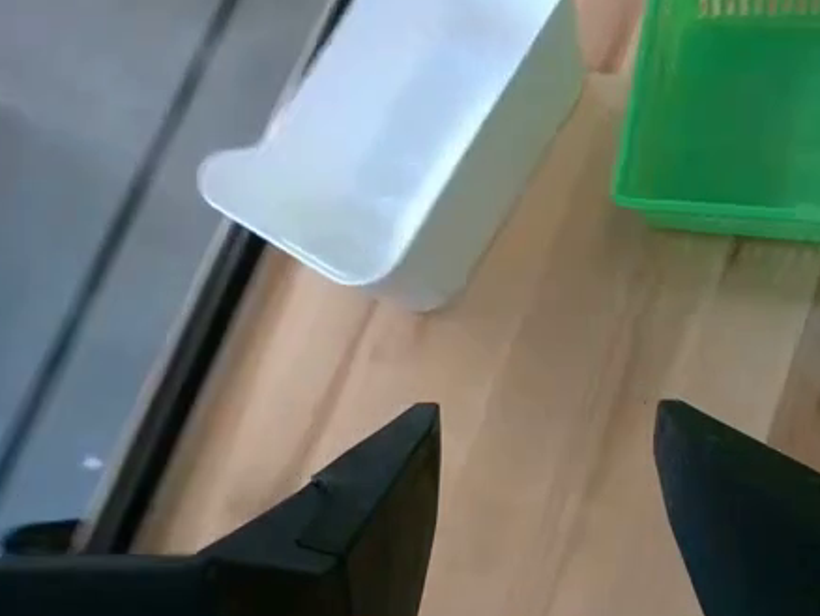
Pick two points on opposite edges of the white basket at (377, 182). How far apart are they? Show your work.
Actual span ≈ 14.7 cm
Opposite edges: (320, 55), (526, 181)
Apparent span = sqrt((526 - 320)^2 + (181 - 55)^2) = 241 px
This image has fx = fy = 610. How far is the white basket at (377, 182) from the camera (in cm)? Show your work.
Depth = focal length * actual span / apparent span = 610 * 14.7 / 241 = 37.2 cm
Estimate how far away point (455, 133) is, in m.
0.38
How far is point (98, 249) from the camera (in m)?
1.77
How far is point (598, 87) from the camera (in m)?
0.35
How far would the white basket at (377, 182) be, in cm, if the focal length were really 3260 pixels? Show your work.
Depth = focal length * actual span / apparent span = 3260 * 14.7 / 241 = 198.8 cm
